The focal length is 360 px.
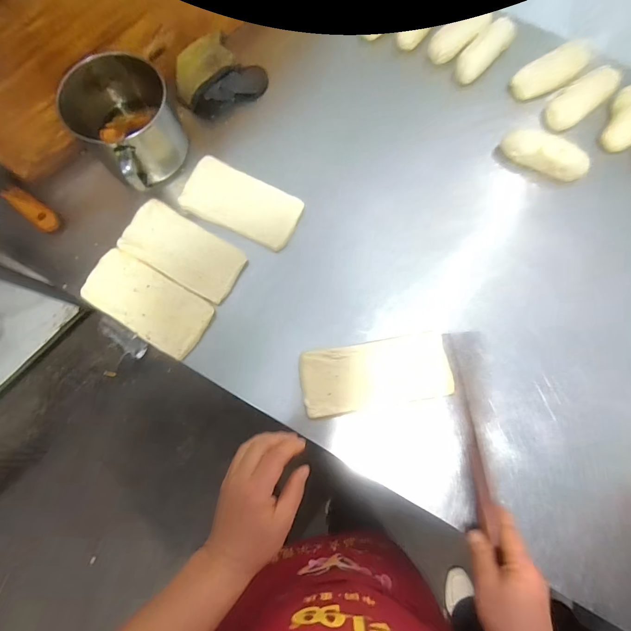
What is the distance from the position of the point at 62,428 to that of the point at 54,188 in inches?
39.54

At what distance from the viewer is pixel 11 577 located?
1.167m

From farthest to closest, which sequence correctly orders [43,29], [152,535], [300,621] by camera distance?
[152,535]
[43,29]
[300,621]

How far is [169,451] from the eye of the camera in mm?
1264

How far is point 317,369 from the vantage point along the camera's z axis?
48.4 cm

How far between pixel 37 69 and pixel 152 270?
0.908ft

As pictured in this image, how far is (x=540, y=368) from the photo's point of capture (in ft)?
1.643

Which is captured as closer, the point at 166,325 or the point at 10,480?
the point at 166,325

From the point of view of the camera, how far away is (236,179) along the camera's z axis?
55.8 centimetres

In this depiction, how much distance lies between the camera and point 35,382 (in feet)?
4.128

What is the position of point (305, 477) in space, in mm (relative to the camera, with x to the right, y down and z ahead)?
(-11, 178, 392)

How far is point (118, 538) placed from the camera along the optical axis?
118.9cm

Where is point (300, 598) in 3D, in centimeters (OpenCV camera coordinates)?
(-1.6, 29.6, 37.2)

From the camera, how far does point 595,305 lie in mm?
525

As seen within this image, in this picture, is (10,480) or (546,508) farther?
(10,480)

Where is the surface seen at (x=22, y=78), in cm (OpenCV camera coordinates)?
(-36.3, -29.4, 44.1)

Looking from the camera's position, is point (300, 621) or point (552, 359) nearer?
point (300, 621)

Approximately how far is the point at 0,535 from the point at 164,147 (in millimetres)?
1412

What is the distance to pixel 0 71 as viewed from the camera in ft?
1.372

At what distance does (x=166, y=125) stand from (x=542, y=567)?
0.788 m

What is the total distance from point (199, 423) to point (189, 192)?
96.2cm

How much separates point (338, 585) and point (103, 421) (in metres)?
1.145

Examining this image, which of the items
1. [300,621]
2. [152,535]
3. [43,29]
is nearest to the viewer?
[300,621]
